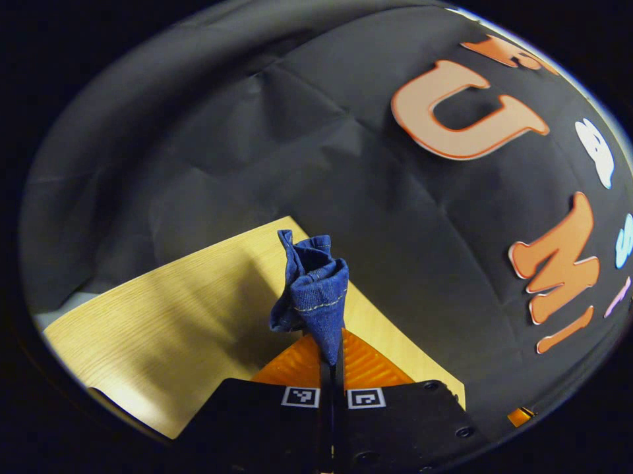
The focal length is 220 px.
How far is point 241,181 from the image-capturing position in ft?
1.850

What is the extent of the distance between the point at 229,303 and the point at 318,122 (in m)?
0.486

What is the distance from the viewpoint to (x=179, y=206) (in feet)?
1.753

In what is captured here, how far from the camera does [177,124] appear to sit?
1.140 feet

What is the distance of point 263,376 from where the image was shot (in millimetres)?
74

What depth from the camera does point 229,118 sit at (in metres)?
0.424

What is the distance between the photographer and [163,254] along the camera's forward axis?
621mm

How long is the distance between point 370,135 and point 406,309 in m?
0.566

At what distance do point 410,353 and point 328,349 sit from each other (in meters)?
0.660

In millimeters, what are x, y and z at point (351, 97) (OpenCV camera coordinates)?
(75, -382, 395)

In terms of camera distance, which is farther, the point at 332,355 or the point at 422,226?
the point at 422,226

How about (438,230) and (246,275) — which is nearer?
(246,275)

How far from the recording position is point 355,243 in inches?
22.15

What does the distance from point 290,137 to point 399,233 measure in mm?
395

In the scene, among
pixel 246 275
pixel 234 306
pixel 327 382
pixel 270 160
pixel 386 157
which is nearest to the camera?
pixel 327 382

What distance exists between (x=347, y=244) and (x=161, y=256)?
66.1 centimetres

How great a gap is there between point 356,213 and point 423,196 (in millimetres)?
176

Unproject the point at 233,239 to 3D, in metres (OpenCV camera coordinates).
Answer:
(-0.169, 0.005, 0.407)

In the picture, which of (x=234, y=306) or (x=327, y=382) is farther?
(x=234, y=306)

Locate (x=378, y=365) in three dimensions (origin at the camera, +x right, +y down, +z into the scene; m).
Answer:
(0.028, 0.068, 0.078)

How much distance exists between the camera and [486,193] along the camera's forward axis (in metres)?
0.346

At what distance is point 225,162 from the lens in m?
0.513

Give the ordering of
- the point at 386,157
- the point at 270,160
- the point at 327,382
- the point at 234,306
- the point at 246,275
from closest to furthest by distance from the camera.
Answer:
1. the point at 327,382
2. the point at 234,306
3. the point at 246,275
4. the point at 386,157
5. the point at 270,160
